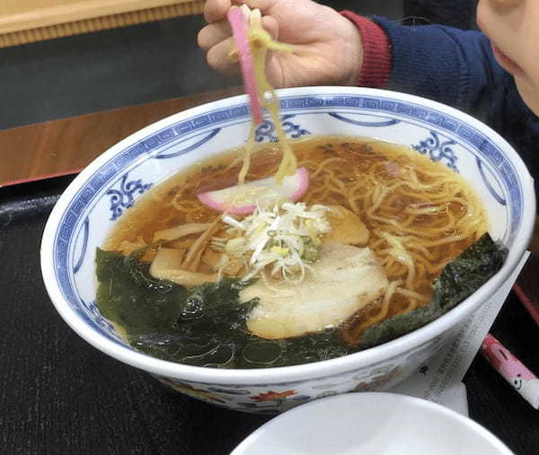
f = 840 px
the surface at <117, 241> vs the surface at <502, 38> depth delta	78 mm.
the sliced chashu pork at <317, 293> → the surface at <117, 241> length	105 mm.
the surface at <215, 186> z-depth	427 mm.
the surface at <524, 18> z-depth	302 mm.
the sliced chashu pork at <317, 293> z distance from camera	347 mm.
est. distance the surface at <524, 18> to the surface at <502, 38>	16 mm.
